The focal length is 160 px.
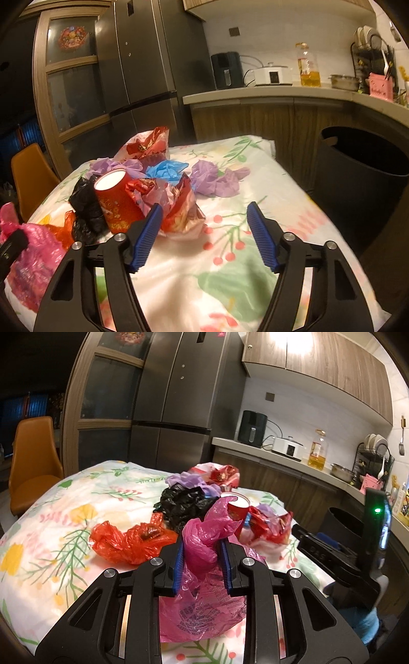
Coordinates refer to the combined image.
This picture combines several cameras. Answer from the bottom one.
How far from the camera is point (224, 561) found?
0.251ft

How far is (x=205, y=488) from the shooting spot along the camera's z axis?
328 millimetres

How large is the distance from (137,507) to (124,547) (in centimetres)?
16.3

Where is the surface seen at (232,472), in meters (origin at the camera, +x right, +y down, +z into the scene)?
(0.079, -0.060, 0.412)

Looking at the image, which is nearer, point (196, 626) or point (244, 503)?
point (196, 626)

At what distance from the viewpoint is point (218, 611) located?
8.3 centimetres

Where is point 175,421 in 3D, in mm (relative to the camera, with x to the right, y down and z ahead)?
(-180, -495, 956)

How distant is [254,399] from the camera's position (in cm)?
128.1

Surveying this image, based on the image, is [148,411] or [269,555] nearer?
[269,555]

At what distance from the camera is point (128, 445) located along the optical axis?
49.38 inches

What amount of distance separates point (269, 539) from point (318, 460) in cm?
120.4

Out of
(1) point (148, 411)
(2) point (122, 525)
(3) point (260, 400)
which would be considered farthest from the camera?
(3) point (260, 400)

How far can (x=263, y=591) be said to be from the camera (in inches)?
1.94

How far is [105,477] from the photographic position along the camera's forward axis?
1.358ft

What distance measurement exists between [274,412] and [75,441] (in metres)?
1.71

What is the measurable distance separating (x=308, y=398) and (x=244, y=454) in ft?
3.33

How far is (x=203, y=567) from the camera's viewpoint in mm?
90

